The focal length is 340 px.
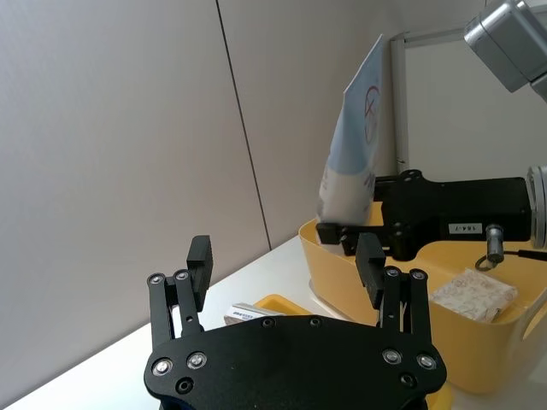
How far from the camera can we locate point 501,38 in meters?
0.18

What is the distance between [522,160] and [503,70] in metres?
0.64

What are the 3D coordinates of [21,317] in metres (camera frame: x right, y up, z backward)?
(-0.318, -0.142, -0.422)

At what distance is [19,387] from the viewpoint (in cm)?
43.4

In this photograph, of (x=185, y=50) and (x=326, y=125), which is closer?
(x=185, y=50)

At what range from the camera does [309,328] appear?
130 millimetres

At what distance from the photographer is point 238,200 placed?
25.76 inches

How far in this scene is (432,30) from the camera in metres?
0.75

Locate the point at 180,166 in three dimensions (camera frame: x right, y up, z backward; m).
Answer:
(-0.149, 0.063, -0.546)

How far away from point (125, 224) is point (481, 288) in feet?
1.71

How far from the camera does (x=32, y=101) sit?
1.265 ft

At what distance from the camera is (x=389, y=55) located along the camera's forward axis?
0.85m

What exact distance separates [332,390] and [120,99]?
0.46m

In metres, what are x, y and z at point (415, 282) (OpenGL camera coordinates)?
(0.066, -0.035, -0.154)

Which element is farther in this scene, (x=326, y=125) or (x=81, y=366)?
(x=326, y=125)

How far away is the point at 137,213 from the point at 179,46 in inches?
10.07

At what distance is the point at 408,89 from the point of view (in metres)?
0.84

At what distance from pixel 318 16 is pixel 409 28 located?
339 millimetres

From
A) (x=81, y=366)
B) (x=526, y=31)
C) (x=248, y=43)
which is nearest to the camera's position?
(x=526, y=31)

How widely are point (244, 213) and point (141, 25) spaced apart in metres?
0.36

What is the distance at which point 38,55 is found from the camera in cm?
38.0

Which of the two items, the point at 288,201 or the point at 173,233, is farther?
the point at 288,201

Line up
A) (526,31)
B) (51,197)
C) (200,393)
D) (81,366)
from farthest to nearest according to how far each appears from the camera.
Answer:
(81,366) > (51,197) > (526,31) > (200,393)
